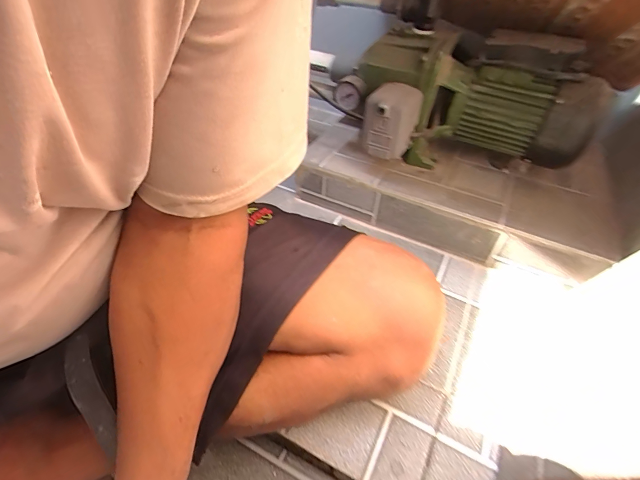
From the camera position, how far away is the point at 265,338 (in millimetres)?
299

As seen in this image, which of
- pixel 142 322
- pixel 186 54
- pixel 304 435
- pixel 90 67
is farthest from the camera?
pixel 304 435

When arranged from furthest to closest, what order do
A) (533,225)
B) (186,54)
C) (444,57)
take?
(533,225) → (444,57) → (186,54)

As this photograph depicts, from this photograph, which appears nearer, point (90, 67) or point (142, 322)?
point (90, 67)

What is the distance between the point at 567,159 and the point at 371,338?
1.439ft

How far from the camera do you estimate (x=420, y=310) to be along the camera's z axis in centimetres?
30.5

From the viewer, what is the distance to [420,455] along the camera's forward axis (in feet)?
1.224

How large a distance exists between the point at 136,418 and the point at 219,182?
0.614 feet

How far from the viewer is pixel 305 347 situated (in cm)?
30.9

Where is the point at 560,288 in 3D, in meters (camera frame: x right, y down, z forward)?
(0.368, 0.073, 0.536)

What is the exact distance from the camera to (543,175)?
0.584 meters

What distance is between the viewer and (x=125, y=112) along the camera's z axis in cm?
17.3

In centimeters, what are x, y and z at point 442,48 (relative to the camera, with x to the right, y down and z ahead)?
(17.9, -27.9, 51.2)

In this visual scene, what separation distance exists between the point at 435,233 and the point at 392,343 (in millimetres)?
306

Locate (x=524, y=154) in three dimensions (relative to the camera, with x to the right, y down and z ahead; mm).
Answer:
(330, -139, 566)

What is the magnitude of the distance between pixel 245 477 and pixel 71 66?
43.8 centimetres

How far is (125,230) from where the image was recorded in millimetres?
270

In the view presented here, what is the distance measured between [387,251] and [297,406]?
164mm

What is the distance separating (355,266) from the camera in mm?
323

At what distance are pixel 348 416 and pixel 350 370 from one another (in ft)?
0.393

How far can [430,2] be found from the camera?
1.749 feet

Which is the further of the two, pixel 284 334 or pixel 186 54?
pixel 284 334
